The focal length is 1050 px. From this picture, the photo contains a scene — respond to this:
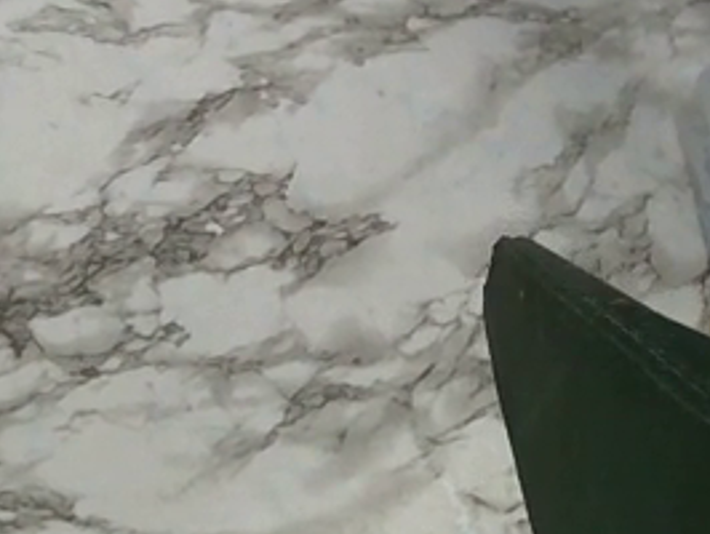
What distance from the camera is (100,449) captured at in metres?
0.43

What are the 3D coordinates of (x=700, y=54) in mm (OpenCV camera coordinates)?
(209, -130, 656)

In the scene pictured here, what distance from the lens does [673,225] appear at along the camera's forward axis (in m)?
0.58

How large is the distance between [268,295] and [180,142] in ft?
0.30

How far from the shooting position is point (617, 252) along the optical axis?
56.3cm

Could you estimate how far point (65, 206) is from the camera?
47.7cm

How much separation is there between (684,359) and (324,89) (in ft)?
1.53

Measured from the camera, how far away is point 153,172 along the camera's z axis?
50.0 centimetres

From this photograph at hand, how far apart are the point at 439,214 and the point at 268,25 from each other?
140 mm

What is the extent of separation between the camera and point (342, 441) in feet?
1.54

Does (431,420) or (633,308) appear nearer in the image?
(633,308)

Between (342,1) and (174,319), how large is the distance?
8.87 inches

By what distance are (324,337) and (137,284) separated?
0.09 meters

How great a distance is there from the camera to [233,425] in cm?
45.5

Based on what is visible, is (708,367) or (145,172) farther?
(145,172)

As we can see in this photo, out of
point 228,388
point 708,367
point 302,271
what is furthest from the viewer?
point 302,271

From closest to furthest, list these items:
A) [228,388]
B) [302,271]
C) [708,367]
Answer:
1. [708,367]
2. [228,388]
3. [302,271]

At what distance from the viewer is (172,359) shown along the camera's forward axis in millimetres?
460

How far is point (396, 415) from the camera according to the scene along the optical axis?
1.582ft

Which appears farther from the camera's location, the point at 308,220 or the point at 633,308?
the point at 308,220

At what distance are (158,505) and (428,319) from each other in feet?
0.51

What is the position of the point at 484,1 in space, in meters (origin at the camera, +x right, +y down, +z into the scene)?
(0.077, -0.158, 0.624)

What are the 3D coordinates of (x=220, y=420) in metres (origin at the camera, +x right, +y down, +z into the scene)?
(-0.058, 0.065, 0.454)
